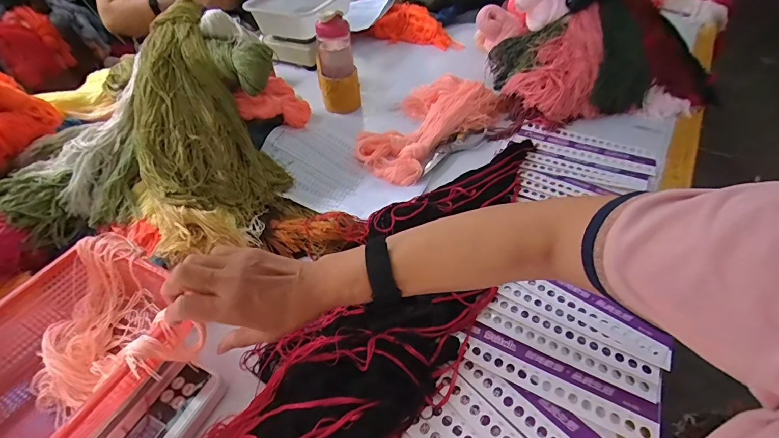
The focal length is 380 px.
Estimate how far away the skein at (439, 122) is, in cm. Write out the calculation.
Endpoints: (370, 170), (484, 84)
Physical span ≈ 28.8 cm
Span in the image = √((484 - 370)² + (170 - 84)²) = 143 px
Distance from the camera = focal length × physical span / span in the image = 380 × 28.8 / 143 = 76.5 cm
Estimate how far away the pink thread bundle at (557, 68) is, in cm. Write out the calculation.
Endpoints: (590, 6), (590, 118)
Physical span ≈ 24.0 cm
Span in the image = 118 - 6 = 112 px
Distance from the camera = focal length × physical span / span in the image = 380 × 24.0 / 112 = 81.4 cm
